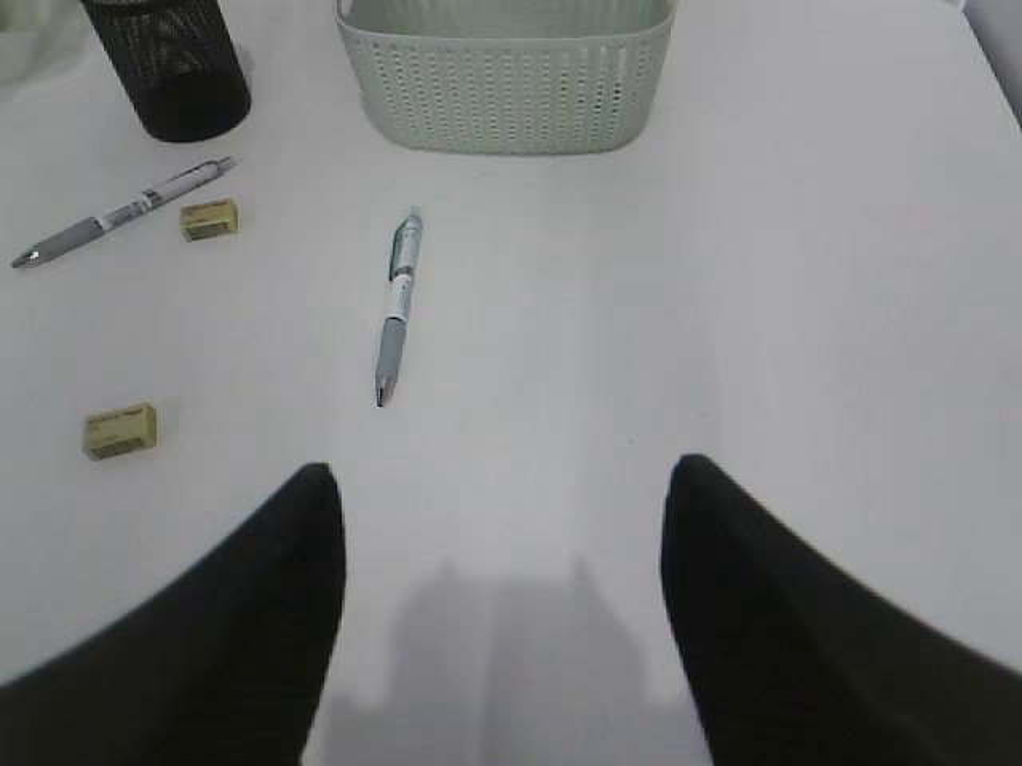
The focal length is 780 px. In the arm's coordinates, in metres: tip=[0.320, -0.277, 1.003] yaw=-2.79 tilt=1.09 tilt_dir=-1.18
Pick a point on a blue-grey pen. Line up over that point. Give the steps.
Blue-grey pen: pixel (396, 305)
Going straight down, the gripper lands: below the picture
Gap right in the picture ≈ -0.071 m
Gap up in the picture ≈ 0.233 m
Picture right, in the arm's axes = (cos(yaw), sin(yaw)) = (cos(-2.79), sin(-2.79)) = (-0.939, -0.344)
Picture up, in the arm's axes = (-sin(yaw), cos(yaw)) = (0.344, -0.939)
Move = gap right × picture right + gap up × picture up = -0.071 × (-0.939, -0.344) + 0.233 × (0.344, -0.939) = (0.147, -0.194) m
New position = tip + move = (0.320, -0.277) + (0.147, -0.194) = (0.467, -0.471) m
Distance to move = √(0.147² + (-0.194)²) = 0.243 m
Lined up before the move (within 0.02 m)? 0.243 ≥ 0.02, so no
